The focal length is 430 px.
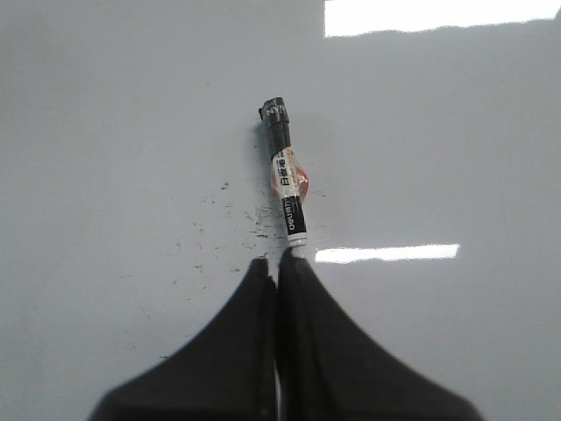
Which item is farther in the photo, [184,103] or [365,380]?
[184,103]

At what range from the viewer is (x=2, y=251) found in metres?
0.338

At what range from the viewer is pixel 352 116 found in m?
0.360

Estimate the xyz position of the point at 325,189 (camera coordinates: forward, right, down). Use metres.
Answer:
(0.347, 0.036, -0.002)

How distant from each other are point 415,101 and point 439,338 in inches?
7.43

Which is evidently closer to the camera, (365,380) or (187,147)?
(365,380)

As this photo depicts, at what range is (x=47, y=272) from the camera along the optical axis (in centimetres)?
33.4

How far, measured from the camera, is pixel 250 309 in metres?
0.093

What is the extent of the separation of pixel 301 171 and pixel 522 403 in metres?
0.233

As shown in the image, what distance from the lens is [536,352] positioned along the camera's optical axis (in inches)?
12.56

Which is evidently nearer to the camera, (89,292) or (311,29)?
(89,292)

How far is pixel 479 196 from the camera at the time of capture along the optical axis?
34.5cm

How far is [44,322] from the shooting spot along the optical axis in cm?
32.7

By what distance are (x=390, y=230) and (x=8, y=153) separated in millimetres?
316

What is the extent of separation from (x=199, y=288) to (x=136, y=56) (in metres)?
0.205

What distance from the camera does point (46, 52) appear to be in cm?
37.4

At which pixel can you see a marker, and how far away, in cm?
(286, 181), 32.0 cm

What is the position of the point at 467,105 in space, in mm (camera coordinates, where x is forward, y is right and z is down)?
(361, 155, -71)
